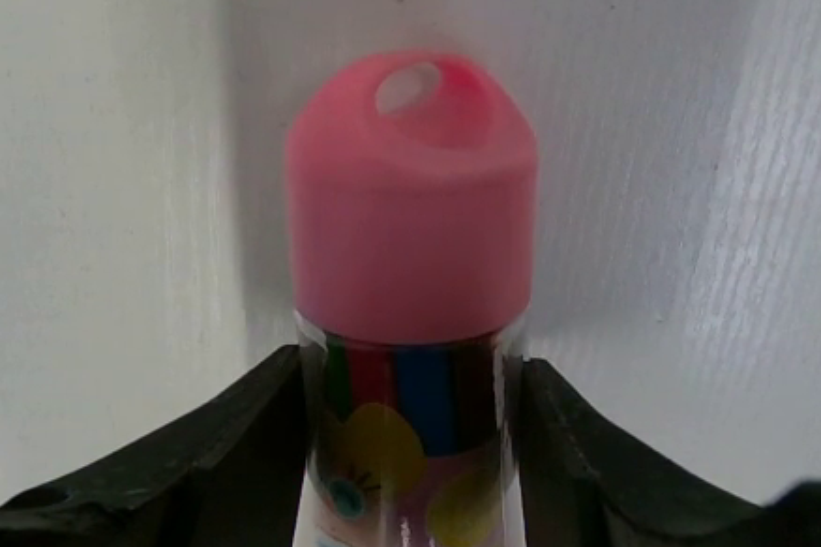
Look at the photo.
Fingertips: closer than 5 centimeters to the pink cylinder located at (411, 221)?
yes

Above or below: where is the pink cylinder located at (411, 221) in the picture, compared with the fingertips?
above

